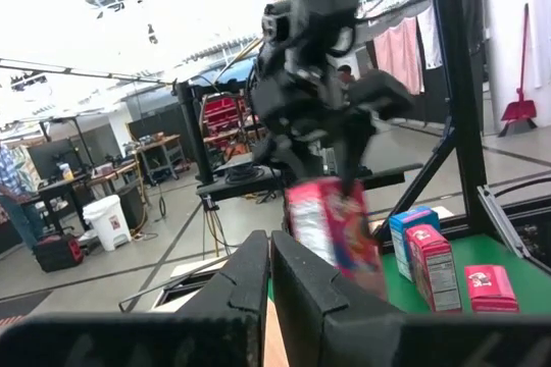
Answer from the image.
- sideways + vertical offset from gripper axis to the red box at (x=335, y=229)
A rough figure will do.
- Shift 3 inches to the right and 3 inches down.
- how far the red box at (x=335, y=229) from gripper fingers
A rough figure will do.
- Looks like 8 inches.
